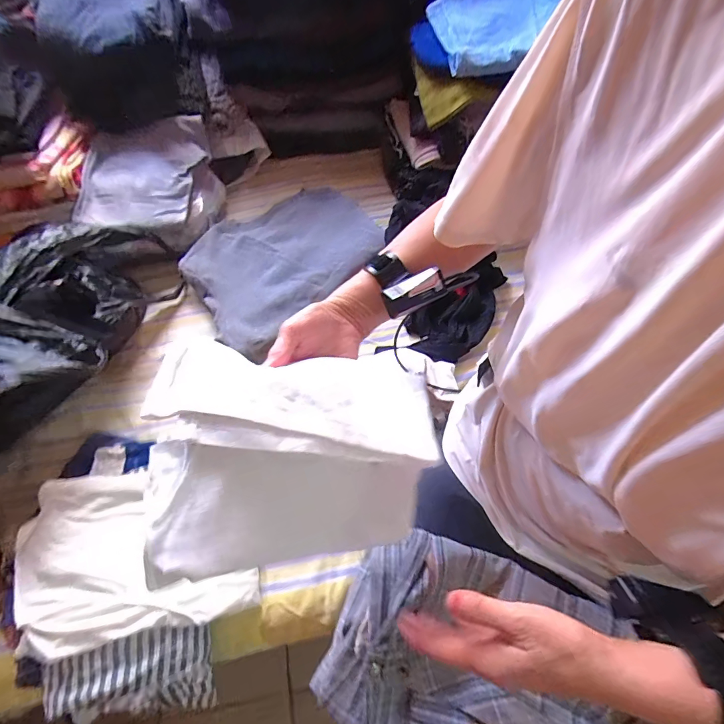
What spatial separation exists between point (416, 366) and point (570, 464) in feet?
1.004

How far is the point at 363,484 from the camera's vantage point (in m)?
0.319

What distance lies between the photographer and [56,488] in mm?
542

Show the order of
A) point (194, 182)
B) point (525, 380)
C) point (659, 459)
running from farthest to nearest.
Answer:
point (194, 182) > point (525, 380) > point (659, 459)

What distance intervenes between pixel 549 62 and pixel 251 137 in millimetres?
875

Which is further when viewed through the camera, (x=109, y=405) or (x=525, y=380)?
(x=109, y=405)

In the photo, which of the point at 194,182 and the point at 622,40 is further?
the point at 194,182

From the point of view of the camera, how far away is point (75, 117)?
792mm

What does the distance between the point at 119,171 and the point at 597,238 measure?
914 mm

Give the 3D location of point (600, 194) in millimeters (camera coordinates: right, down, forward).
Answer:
(159, -112, 250)

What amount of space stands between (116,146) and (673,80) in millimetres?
1005

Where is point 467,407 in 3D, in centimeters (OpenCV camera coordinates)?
(14.8, 6.3, 52.3)

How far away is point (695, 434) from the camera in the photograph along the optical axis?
231 mm

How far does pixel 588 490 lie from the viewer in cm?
35.8

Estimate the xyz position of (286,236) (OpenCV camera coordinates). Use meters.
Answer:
(-0.170, -0.282, 0.845)

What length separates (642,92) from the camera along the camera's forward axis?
0.682 feet

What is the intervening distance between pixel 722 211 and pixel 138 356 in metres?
0.845

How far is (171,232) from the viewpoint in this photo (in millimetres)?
797

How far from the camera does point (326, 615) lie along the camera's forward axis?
0.540m

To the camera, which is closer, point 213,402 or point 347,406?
point 213,402

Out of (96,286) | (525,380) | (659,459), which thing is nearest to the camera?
(659,459)

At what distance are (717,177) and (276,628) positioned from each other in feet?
2.129

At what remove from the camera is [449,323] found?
2.361ft
